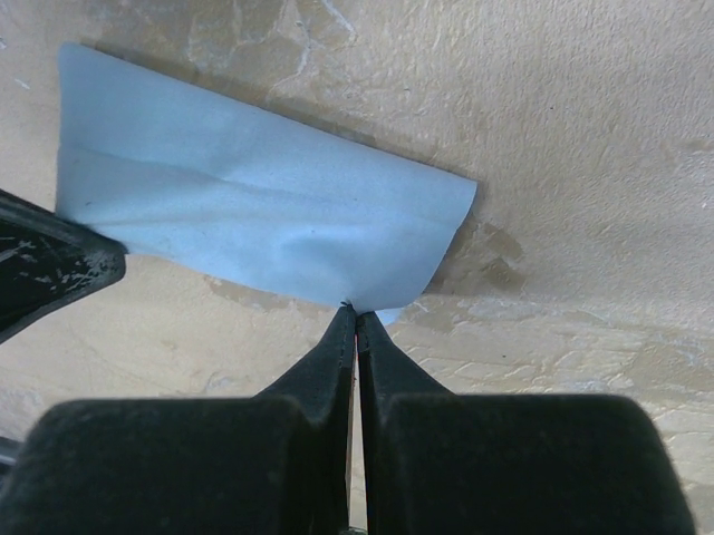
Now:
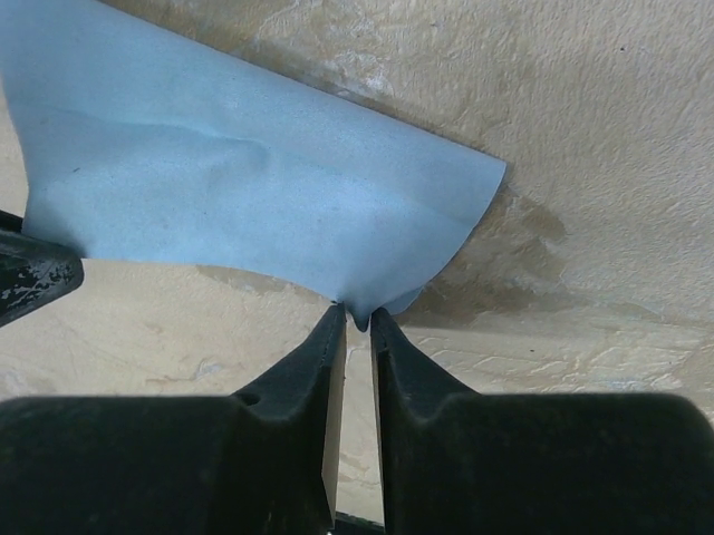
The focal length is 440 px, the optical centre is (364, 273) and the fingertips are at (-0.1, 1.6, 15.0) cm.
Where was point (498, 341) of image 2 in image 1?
[474, 348]
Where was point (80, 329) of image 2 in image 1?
[101, 348]
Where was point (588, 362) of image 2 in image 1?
[552, 366]
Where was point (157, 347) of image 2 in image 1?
[171, 363]
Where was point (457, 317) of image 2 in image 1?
[438, 327]
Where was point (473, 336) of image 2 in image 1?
[453, 344]
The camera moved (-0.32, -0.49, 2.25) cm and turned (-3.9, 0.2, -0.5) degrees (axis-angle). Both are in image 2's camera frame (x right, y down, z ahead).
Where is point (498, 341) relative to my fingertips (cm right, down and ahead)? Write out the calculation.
In image 1: (474, 348)
Lens distortion: small
Corrected for the turn = (474, 348) rotated by (3.9, -0.2, 0.5) degrees = (471, 318)
Parallax in x = 471 - 498 = -27 px
Pixels from centre = 471 - 364 = 107 px
Depth = (focal length × move right - pixels from centre × move ahead) / parallax = (440 × (-0.32) - 107 × 2.25) / (-27) = (-140.8 - 240.75) / (-27) = -381.55 / (-27) = 14.1 cm
Right of the camera = (x - centre x) × depth / focal length = (498 - 364) × 14.1 / 440 = 4.3 cm
Down from the camera = (y - centre y) × depth / focal length = (341 - 273) × 14.1 / 440 = 2.2 cm
Offset = (right, down, depth) - fingertips = (4.3, 2.2, 14.1) - (-0.1, 1.6, 15.0) = (4.4, 0.6, -0.9) cm
Would closing now pinch that exact spot? maybe
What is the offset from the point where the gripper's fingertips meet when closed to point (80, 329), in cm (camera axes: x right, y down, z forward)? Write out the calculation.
In image 1: (101, 348)
Lens distortion: small
Corrected for the turn = (101, 348) rotated by (3.9, -0.2, 0.5) degrees = (101, 315)
Parallax in x = 101 - 80 = 21 px
Pixels from centre = 101 - 364 = -263 px
Depth = (focal length × move right - pixels from centre × move ahead) / parallax = (440 × (-0.32) - (-263) × 2.25) / 21 = (-140.8 - (-591.75)) / 21 = 450.95 / 21 = 21.5 cm
Right of the camera ≈ -14.1 cm
Down from the camera ≈ 2.8 cm
Offset = (right, down, depth) - fingertips = (-14.1, 2.8, 21.5) - (-0.1, 1.6, 15.0) = (-14.0, 1.2, 6.5) cm
Would closing now pinch that exact spot? no
